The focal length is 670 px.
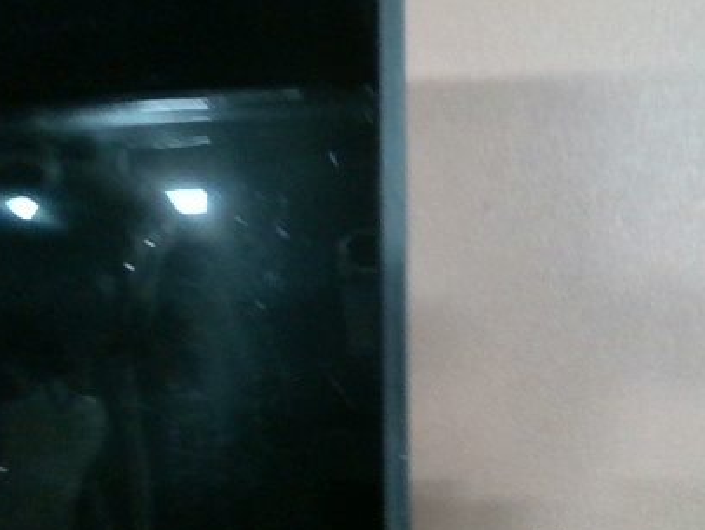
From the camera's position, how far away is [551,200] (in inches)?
7.74

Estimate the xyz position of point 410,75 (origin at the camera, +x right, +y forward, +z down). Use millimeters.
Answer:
(17, 199, -55)

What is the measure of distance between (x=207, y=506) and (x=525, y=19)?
0.584 ft

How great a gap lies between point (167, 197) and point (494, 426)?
4.81 inches

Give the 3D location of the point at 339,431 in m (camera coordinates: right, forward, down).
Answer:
(-0.004, 0.204, 0.051)

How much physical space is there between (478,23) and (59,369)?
169 mm

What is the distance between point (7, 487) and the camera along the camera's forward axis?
225 millimetres

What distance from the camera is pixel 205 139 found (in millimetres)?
208

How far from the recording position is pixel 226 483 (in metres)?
0.212

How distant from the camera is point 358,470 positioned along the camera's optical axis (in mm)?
203

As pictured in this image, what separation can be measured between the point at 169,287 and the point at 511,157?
112 millimetres

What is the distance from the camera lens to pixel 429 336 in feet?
0.664

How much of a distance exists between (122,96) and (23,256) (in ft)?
0.201

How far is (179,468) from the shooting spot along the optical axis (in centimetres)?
21.4

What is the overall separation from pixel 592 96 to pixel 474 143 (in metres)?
0.036

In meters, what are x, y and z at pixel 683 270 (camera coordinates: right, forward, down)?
(0.096, 0.191, 0.002)

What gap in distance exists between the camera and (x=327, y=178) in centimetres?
20.2

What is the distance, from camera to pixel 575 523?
19.7 cm

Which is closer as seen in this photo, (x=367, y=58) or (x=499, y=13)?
(x=367, y=58)

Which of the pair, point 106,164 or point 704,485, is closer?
point 704,485

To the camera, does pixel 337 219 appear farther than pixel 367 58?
Yes
